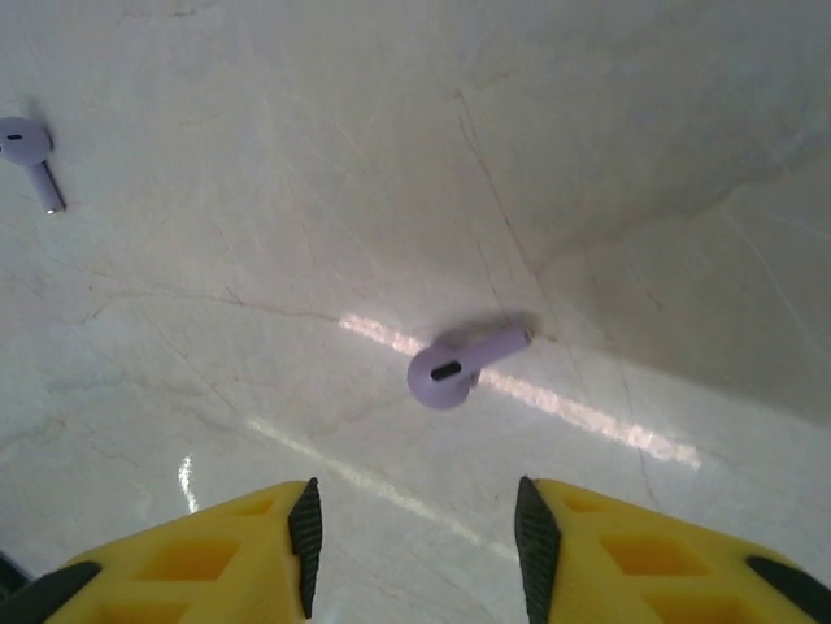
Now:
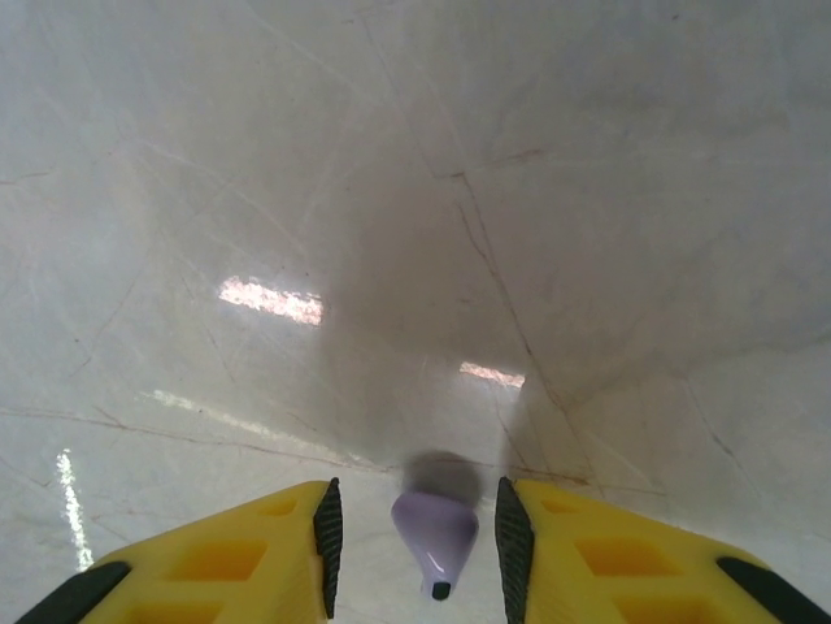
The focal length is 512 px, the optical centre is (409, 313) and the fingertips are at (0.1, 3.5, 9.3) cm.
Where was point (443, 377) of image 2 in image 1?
[450, 248]
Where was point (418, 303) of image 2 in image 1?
[434, 190]
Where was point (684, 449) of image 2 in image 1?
[627, 305]
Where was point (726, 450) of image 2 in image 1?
[658, 305]
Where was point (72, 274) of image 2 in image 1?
[224, 185]
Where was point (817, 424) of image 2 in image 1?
[724, 278]
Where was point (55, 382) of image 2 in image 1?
[203, 268]
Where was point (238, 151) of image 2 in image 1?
[328, 90]
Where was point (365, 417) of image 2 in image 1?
[398, 285]
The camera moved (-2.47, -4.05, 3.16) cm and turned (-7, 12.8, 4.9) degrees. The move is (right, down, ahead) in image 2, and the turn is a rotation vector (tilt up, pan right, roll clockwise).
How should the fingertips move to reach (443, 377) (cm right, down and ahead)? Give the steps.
Same point in image 1: (450, 248)
Lens distortion: small
Corrected for the turn = (450, 248) rotated by (7, -12.8, -4.9) degrees = (326, 184)
Shift in y = 184 - 377 = -193 px
Pixels from centre = 184 - 313 = -129 px
Depth = (focal length * move down - pixels from centre * move ahead) / shift = (512 * (-4.05) - (-129) * 3.16) / (-193) = (-2073.6 - (-407.64)) / (-193) = -1665.96 / (-193) = 8.6 cm
Right of the camera = (x - centre x) * depth / focal length = (443 - 409) * 8.6 / 512 = 0.6 cm
Down from the camera = (y - centre y) * depth / focal length = (377 - 313) * 8.6 / 512 = 1.1 cm
From the fingertips = (right, down, depth) - fingertips = (0.6, 1.1, 8.6) - (0.1, 3.5, 9.3) = (0.5, -2.4, -0.7) cm
Between the fingers? no
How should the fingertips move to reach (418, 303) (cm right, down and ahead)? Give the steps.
Same point in image 1: (434, 190)
Lens distortion: small
Corrected for the turn = (434, 190) rotated by (7, -12.8, -4.9) degrees = (303, 122)
Shift in y = 122 - 303 = -181 px
Pixels from centre = 122 - 313 = -191 px
Depth = (focal length * move down - pixels from centre * move ahead) / shift = (512 * (-4.05) - (-191) * 3.16) / (-181) = (-2073.6 - (-603.56)) / (-181) = -1470.04 / (-181) = 8.1 cm
Right of the camera = (x - centre x) * depth / focal length = (418 - 409) * 8.1 / 512 = 0.1 cm
Down from the camera = (y - centre y) * depth / focal length = (303 - 313) * 8.1 / 512 = -0.2 cm
From the fingertips = (right, down, depth) - fingertips = (0.1, -0.2, 8.1) - (0.1, 3.5, 9.3) = (0.0, -3.7, -1.2) cm
Between the fingers? no
